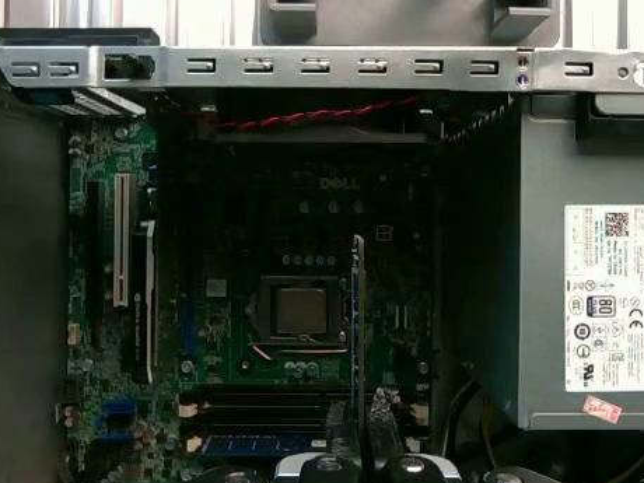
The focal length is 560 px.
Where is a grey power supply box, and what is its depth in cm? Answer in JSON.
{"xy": [606, 272], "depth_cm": 23.0}
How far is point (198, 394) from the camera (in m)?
0.36
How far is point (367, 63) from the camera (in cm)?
21.5
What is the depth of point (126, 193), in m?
0.36
